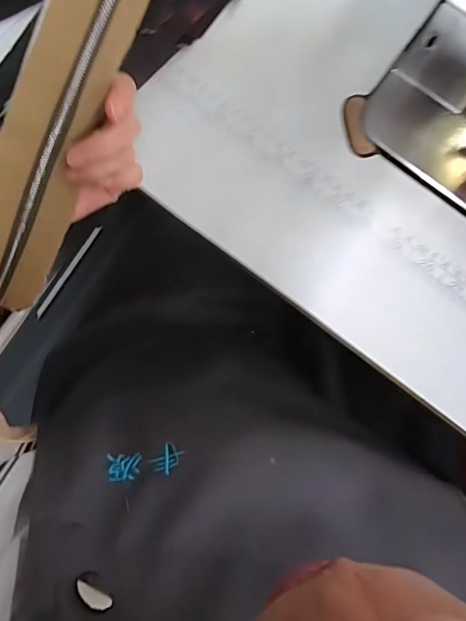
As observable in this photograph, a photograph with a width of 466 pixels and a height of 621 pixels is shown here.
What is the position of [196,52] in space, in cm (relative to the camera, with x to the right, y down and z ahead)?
(-2.5, -18.4, 28.6)

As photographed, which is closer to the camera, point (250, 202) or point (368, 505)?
point (368, 505)

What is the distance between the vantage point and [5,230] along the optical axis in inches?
10.00

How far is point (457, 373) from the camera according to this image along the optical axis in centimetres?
34.3

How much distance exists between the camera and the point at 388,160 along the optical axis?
31.6 centimetres

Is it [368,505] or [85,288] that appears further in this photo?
[85,288]

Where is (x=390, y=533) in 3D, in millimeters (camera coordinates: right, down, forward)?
(73, 102, 257)

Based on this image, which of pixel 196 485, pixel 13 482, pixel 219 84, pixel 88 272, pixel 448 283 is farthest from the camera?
pixel 88 272

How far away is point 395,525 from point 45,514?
170mm

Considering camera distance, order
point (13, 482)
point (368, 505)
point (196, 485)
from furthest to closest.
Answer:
point (368, 505) > point (196, 485) > point (13, 482)

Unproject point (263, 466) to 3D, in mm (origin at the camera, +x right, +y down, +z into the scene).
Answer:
(13, 74, 250)

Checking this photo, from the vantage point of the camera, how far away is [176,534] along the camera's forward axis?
0.213 metres

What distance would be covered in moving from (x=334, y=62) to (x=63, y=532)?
0.317 metres

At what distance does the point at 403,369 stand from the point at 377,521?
0.112 meters

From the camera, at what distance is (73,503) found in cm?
20.3

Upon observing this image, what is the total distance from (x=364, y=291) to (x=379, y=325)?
0.99 inches

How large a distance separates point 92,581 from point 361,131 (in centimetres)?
29.7

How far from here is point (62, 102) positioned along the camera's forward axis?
0.714 feet

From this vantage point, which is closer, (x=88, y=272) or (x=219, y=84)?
(x=219, y=84)

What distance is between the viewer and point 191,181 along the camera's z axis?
307 mm

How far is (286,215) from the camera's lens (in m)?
0.315

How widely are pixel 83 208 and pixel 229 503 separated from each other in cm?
18.3

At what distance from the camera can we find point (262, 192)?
1.020ft
